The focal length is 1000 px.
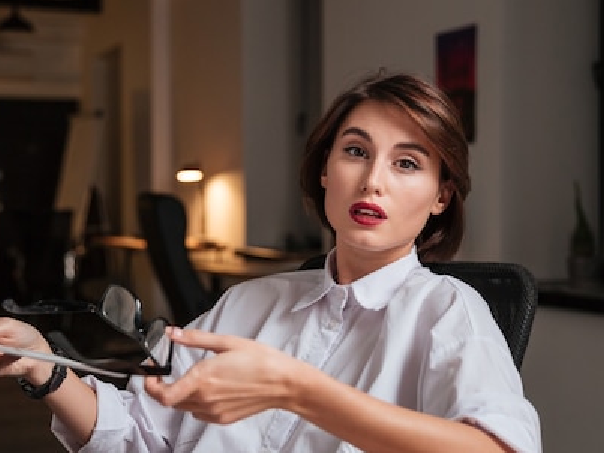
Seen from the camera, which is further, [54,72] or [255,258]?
[54,72]

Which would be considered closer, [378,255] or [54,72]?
[378,255]

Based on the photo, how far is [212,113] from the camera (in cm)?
708

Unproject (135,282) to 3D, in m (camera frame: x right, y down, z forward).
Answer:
(-1.35, 0.46, 8.06)

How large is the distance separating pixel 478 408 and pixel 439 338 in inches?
5.9

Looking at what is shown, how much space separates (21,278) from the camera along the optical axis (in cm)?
847

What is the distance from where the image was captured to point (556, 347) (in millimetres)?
3664

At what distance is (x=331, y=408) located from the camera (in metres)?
1.08

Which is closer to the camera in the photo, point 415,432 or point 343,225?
point 415,432

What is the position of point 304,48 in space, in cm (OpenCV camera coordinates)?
(2, -116, 654)

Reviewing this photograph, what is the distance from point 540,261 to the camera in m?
4.05

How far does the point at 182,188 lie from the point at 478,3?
3.33 meters

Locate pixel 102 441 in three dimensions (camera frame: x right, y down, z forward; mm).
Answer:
(-310, 335, 1538)

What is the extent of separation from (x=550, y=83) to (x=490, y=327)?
9.47 ft

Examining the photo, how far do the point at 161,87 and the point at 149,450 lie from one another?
260 inches

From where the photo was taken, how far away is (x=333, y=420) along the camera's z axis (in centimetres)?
109

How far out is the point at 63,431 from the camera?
1532 mm

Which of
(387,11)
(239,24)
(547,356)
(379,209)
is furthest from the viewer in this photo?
(239,24)

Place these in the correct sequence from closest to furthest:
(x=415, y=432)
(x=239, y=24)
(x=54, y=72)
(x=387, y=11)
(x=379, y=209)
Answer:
(x=415, y=432), (x=379, y=209), (x=387, y=11), (x=239, y=24), (x=54, y=72)

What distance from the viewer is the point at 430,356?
129cm

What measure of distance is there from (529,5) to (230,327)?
279 cm

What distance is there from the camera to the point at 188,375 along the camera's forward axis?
1.01 m

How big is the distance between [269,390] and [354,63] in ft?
13.5
